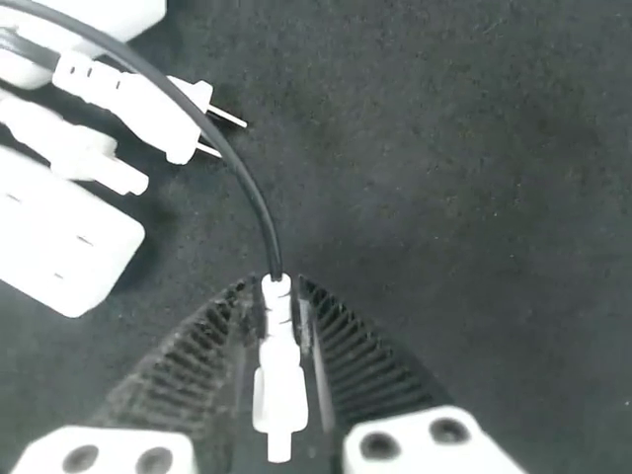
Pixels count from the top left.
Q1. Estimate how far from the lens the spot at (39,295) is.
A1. Its depth is about 0.123m.

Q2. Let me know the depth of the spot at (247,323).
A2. About 0.114m.

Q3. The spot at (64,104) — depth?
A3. 0.135m from the camera.

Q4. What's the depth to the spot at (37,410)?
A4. I'd say 0.144m.

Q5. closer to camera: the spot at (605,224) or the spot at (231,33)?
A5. That would be the spot at (231,33).

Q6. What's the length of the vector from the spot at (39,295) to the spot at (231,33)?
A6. The distance is about 0.096m.

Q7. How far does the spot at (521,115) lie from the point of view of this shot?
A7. Estimated at 0.165m.

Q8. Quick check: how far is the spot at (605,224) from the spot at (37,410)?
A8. Looks like 0.215m.

